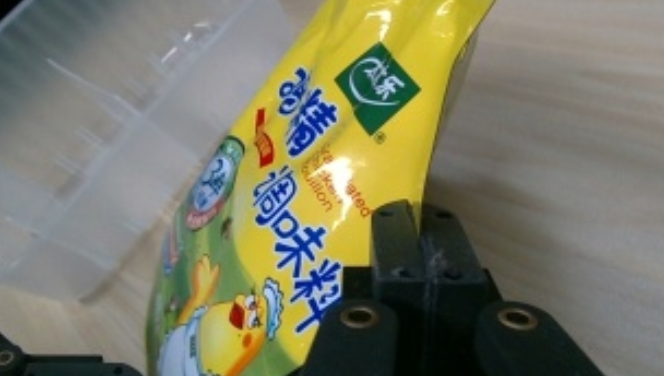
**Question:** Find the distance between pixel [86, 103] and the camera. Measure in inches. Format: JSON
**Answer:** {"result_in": 14.1}

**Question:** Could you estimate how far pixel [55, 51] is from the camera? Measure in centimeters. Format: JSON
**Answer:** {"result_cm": 33.8}

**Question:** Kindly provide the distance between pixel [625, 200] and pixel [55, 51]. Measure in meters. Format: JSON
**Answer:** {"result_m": 0.355}

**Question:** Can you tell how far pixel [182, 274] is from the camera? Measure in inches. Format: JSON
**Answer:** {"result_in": 7.2}

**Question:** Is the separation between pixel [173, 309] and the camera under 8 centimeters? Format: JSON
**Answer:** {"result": false}

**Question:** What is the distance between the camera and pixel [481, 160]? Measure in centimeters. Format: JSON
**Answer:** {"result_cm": 20.1}

